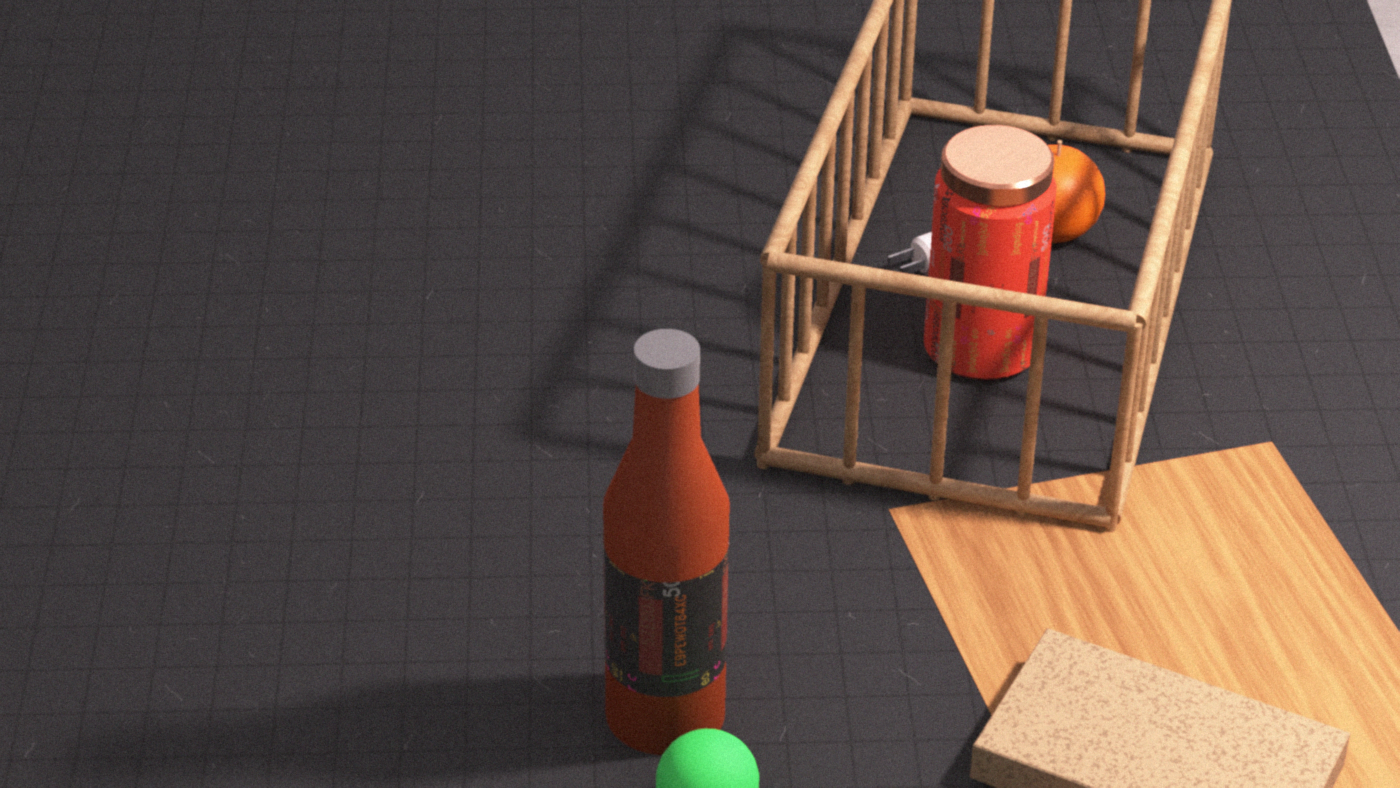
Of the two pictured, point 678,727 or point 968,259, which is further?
point 968,259

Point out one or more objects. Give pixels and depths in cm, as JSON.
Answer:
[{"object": "bottle", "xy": [665, 559], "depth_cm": 140.7}]

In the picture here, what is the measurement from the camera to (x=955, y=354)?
1712 millimetres

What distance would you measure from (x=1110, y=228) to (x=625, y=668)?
535 mm

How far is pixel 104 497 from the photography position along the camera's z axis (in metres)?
1.636

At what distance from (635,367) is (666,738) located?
0.214 meters

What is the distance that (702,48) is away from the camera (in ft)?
6.568

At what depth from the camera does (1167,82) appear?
1975 millimetres

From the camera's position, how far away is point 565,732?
1.499 meters

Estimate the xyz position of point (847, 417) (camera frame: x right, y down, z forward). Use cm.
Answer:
(8.0, 1.3, 162.2)

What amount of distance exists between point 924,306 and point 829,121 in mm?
160

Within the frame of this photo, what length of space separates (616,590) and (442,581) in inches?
7.07

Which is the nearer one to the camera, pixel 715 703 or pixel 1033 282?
pixel 715 703

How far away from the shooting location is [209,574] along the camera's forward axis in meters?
1.588

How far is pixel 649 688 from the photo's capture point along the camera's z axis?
1460 mm

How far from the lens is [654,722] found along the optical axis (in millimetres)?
1474

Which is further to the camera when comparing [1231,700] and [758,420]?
[758,420]

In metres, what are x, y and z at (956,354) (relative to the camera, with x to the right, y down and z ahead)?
(0.146, -0.023, 1.712)
